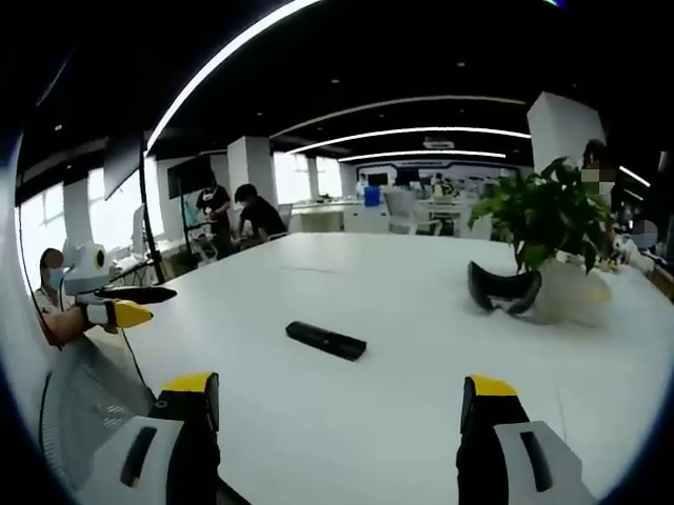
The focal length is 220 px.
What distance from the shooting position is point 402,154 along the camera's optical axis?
199.67 inches

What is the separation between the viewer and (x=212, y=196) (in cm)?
227.7

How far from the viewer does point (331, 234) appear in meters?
1.277

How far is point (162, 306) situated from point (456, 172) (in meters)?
6.132

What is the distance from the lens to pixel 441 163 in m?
4.839

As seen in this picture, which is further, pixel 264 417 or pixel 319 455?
pixel 264 417

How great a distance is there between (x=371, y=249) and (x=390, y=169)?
5.164 m

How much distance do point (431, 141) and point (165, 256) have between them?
576.7cm

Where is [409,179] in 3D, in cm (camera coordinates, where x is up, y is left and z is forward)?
(220.4, -173.3, 497.0)

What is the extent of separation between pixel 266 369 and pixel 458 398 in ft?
0.889

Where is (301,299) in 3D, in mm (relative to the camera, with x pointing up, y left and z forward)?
(-73, 88, 517)

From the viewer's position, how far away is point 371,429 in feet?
0.636

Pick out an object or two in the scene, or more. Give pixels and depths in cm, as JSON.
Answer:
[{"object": "dark curved headset", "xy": [504, 291], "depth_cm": 37.8}]

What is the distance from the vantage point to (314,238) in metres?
1.218

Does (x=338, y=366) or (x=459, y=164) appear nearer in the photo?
(x=338, y=366)

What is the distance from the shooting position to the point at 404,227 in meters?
2.128

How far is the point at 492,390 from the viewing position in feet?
0.237

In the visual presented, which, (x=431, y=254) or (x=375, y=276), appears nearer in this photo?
(x=375, y=276)
